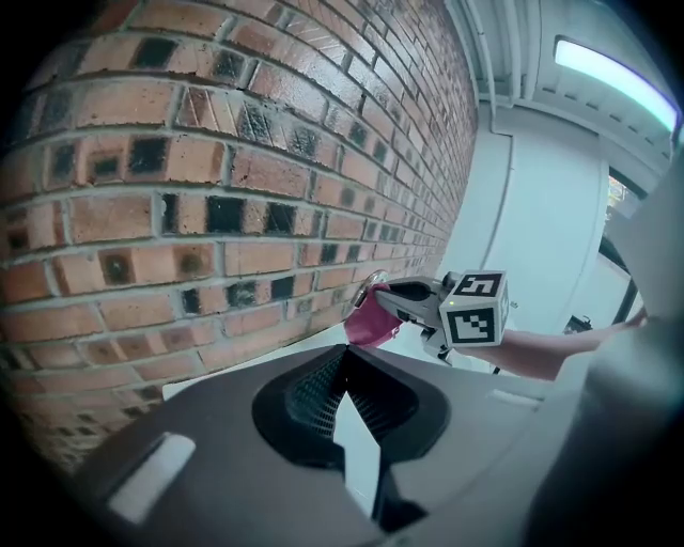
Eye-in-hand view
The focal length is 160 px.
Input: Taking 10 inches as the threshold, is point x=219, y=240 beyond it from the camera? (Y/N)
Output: N
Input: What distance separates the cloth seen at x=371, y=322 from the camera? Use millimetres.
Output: 266 millimetres
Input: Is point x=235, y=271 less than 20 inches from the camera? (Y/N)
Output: Y
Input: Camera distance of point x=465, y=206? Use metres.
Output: 1.218 metres
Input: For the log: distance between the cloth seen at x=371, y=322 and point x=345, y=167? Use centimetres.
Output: 27.6 centimetres
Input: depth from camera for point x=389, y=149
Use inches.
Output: 12.2 inches
